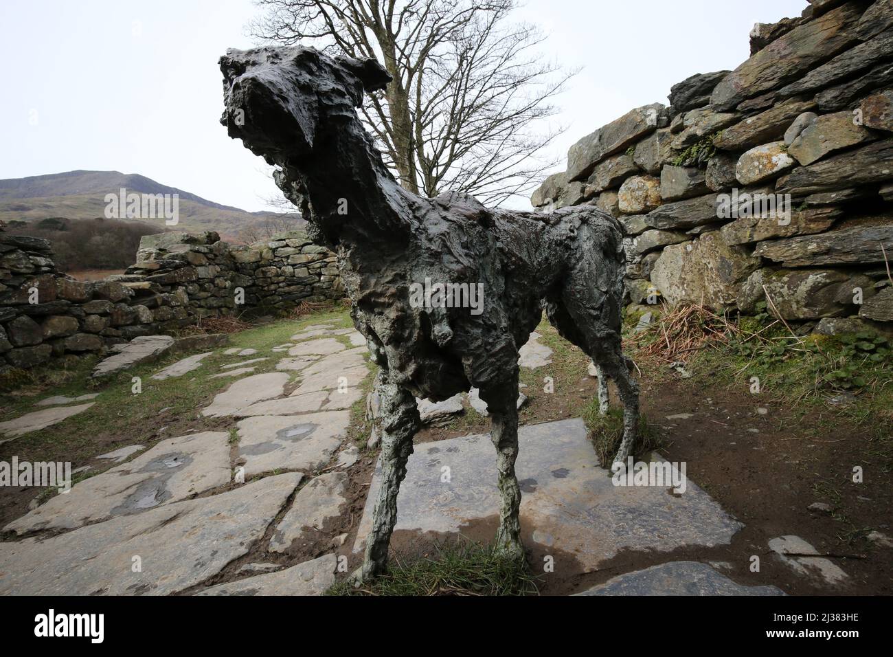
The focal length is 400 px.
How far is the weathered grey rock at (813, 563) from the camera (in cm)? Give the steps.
Edge pixels: (776, 537), (837, 585)
Real size: about 35.5 cm
Size in pixels = sqrt((837 - 776)^2 + (585 - 537)^2) = 78 px
Depth = focal length * real size / size in pixels = 400 * 35.5 / 78 = 182.1 cm
